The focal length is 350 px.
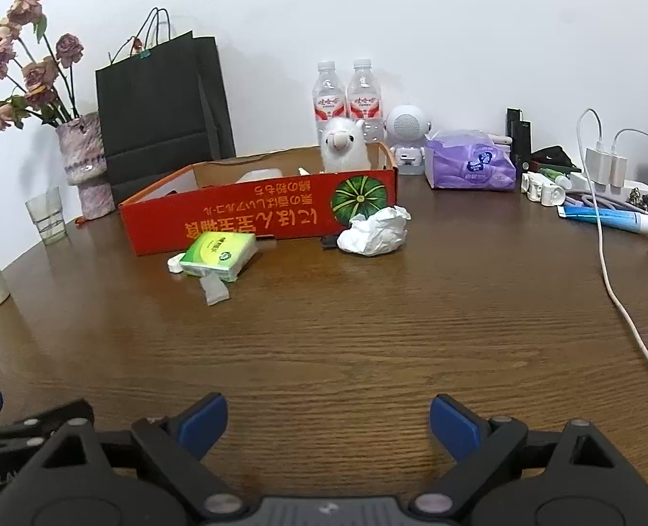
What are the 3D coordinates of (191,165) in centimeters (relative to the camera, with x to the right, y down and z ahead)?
(-22.9, -17.5, 58.1)

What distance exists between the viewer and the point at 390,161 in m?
0.38

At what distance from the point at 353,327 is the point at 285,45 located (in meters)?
0.62

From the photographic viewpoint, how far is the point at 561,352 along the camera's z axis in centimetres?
19.3

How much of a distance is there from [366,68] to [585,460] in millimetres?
675

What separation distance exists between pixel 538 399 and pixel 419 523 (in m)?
0.16

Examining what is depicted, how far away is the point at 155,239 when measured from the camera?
40.3 cm

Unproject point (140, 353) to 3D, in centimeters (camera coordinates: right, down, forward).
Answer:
(-13.8, 6.3, 23.7)

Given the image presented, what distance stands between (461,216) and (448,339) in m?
0.24

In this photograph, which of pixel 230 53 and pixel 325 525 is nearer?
pixel 325 525

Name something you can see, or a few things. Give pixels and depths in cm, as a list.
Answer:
- white plush alpaca (344, 148): 38.0 cm
- crumpled white paper (375, 231): 32.1 cm
- red cardboard box (253, 211): 38.0 cm
- green packet (219, 255): 32.2 cm
- blue tube (605, 218): 37.5 cm
- purple tissue pack (471, 167): 50.0 cm

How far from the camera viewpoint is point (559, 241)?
1.124 ft

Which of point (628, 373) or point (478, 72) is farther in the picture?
point (478, 72)

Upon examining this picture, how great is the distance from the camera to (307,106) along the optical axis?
673 millimetres

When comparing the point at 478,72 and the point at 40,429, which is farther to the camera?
the point at 478,72

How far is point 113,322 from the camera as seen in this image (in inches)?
11.06

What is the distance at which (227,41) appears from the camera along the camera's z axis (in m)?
0.62

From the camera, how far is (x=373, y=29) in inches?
23.21
